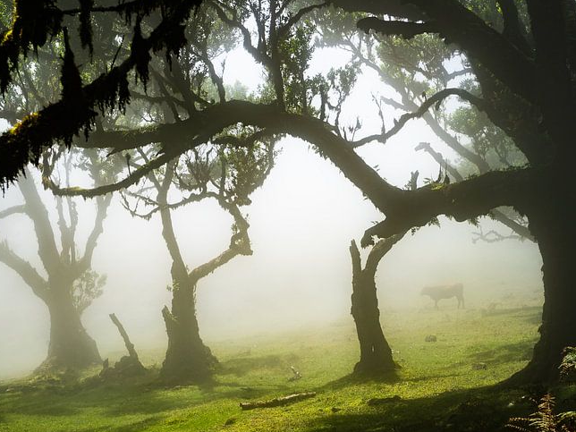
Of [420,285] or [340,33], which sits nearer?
[340,33]

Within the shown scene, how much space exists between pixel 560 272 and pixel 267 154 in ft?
51.5

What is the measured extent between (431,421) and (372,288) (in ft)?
32.4

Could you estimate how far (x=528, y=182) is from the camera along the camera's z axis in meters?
13.0

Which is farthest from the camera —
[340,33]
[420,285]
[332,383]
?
[420,285]

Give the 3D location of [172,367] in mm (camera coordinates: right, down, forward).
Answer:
(-6223, 8080, 22802)

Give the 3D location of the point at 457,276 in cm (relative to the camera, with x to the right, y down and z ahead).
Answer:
(2675, 959, 6874)

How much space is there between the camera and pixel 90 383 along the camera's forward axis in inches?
901

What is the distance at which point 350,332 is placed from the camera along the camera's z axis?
3215cm

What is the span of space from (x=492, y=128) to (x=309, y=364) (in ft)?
72.3

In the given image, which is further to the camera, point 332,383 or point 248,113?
point 332,383

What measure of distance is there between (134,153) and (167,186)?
11731mm

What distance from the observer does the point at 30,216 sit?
3299 cm

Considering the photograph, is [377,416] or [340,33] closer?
[377,416]

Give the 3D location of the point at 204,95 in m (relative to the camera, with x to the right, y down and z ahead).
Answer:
(-3.75, -5.40, 18.80)

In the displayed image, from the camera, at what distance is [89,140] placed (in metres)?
13.1

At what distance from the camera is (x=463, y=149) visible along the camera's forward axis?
99.5 ft

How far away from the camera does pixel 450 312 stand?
3735cm

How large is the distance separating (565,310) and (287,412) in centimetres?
830

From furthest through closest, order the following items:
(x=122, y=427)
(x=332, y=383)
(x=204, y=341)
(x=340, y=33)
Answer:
(x=204, y=341)
(x=340, y=33)
(x=332, y=383)
(x=122, y=427)

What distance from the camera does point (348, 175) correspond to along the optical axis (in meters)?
14.6

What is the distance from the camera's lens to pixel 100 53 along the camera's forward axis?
21141 millimetres

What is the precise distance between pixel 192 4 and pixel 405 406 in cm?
1012
